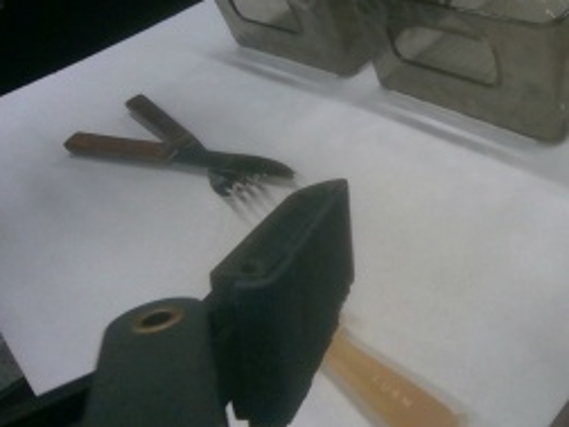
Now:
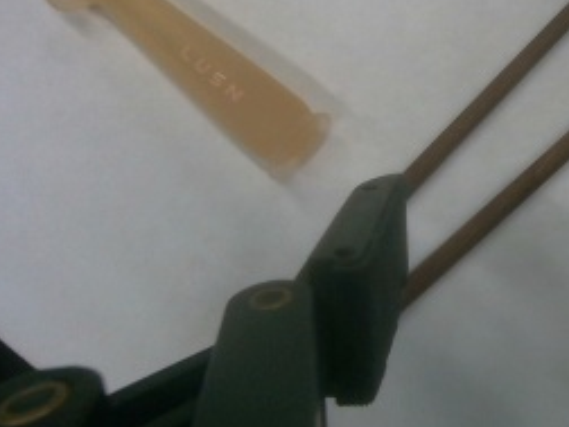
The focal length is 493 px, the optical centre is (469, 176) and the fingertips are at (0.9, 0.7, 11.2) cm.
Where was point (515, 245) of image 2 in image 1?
out of view
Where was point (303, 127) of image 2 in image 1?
[448, 426]
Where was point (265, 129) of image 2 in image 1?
out of view
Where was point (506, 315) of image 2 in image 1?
out of view
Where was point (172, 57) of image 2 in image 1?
[366, 384]
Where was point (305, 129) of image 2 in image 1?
out of view
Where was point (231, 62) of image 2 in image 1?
[402, 384]
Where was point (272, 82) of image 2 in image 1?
[429, 394]
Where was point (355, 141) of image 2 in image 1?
out of view
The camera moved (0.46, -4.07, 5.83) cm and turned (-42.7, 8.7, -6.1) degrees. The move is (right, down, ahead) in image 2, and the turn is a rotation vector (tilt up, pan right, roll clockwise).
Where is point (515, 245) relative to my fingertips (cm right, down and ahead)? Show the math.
In image 1: out of view, so can't triangulate
Estimated depth ≈ 13.3 cm
Right of the camera = (x − centre x) × depth / focal length = (515 − 469) × 13.3 / 493 = 1.2 cm
Down from the camera = (y − centre y) × depth / focal length = (245 − 176) × 13.3 / 493 = 1.9 cm
Offset = (right, down, depth) − fingertips = (1.2, 1.9, 13.3) − (0.9, 0.7, 11.2) = (0.3, 1.2, 2.1) cm
Between the fingers? no
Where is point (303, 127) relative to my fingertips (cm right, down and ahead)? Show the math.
In image 1: (448, 426)
Lens distortion: small
Without the rotation = (448, 426) rotated by (42.7, -8.7, 6.1) degrees = (367, 30)
Shift in y = 30 − 127 = -97 px
Pixels from centre = 30 − 176 = -146 px
Depth = (focal length × move down − pixels from centre × move ahead) / shift = (493 × (-4.07) − (-146) × 5.83) / (-97) = (-2006.51 − (-851.18)) / (-97) = -1155.33 / (-97) = 11.9 cm
Right of the camera = (x − centre x) × depth / focal length = (303 − 469) × 11.9 / 493 = -4.0 cm
Down from the camera = (y − centre y) × depth / focal length = (127 − 176) × 11.9 / 493 = -1.2 cm
Offset = (right, down, depth) − fingertips = (-4.0, -1.2, 11.9) − (0.9, 0.7, 11.2) = (-4.9, -1.9, 0.7) cm
Between the fingers? maybe
